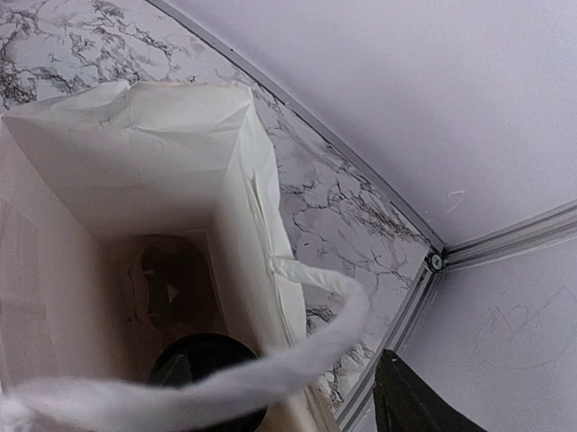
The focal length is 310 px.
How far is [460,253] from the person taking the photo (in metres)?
0.48

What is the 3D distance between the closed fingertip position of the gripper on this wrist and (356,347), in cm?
32.9

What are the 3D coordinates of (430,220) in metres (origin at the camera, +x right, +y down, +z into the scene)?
(0.257, 0.012, 0.493)

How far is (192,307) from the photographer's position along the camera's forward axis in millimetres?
310

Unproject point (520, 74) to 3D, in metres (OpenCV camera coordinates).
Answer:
(0.266, -0.156, 0.250)

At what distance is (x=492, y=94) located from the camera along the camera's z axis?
0.29m

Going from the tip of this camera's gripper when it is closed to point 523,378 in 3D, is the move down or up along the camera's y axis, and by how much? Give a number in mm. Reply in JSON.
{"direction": "down", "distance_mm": 126}

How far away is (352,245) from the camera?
0.43 m

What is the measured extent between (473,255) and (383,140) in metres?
0.24

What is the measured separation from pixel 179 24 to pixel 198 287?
0.45 meters

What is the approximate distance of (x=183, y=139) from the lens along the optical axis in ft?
0.48

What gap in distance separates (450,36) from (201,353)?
39.7 cm

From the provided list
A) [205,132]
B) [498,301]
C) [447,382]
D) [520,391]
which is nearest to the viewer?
[205,132]

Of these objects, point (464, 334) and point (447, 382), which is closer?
point (447, 382)

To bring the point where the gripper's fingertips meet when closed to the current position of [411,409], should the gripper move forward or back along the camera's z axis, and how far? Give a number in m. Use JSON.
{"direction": "back", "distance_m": 0.030}

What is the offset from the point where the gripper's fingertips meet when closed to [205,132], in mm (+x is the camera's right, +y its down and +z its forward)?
(-38, -91, 50)

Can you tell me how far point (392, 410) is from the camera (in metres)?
0.08

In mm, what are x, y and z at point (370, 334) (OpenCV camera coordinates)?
(123, 165, 394)

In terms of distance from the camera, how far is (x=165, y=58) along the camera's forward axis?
43.0 cm

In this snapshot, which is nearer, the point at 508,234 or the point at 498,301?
the point at 498,301

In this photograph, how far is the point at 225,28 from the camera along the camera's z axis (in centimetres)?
46.3

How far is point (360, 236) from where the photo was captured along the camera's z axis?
1.437ft

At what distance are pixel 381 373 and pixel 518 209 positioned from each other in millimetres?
420

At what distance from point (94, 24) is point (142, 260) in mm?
442

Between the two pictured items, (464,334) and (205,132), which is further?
(464,334)

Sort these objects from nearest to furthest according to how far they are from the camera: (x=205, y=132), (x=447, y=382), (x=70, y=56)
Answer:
(x=205, y=132) < (x=447, y=382) < (x=70, y=56)

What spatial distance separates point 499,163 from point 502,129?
0.173ft
